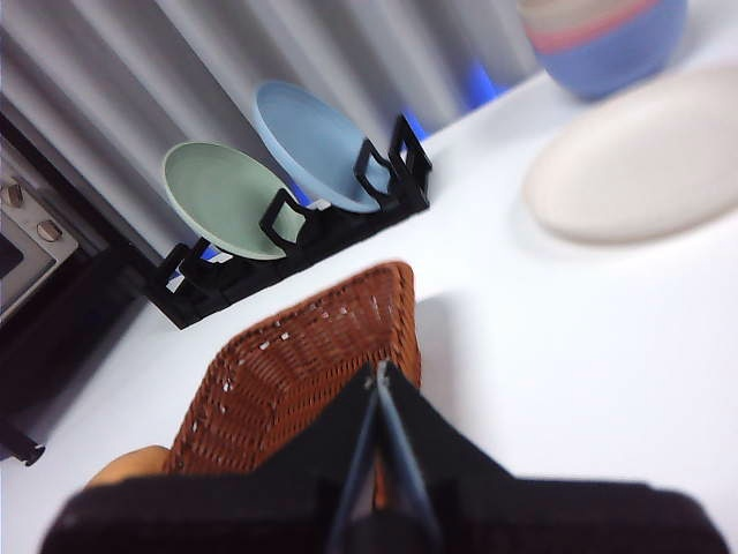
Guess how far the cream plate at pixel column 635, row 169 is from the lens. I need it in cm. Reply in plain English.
Around 42.7 cm.

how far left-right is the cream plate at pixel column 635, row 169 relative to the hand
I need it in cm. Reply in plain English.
Estimate: 21.0 cm right.

